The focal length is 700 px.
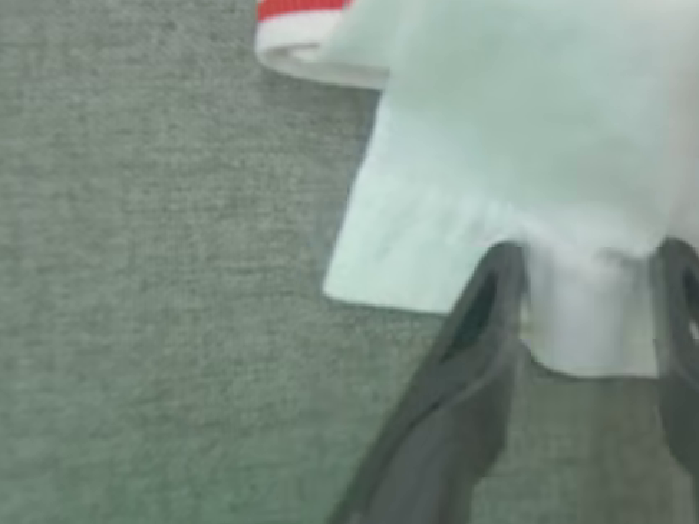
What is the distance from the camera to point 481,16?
0.098 meters

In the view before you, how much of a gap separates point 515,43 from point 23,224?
0.072 m

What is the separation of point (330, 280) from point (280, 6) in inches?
1.60

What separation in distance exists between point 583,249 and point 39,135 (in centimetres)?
8.1

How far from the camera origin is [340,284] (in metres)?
0.108

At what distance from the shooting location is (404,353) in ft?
0.347

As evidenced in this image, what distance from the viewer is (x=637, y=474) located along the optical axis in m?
0.101

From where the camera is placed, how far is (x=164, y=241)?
0.111 meters

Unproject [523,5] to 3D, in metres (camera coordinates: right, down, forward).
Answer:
(0.023, -0.036, 0.094)

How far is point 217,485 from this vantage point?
0.343 feet

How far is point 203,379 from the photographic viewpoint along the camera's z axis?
10.7 cm

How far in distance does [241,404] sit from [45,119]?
5.0 cm

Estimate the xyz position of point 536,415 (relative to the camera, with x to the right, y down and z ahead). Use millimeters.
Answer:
(27, 24, 103)

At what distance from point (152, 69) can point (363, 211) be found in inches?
1.50

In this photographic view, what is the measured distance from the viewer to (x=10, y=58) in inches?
4.69

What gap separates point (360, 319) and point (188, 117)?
0.130ft

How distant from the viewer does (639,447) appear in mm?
101

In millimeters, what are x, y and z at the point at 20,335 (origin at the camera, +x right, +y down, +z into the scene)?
(-42, 10, 109)
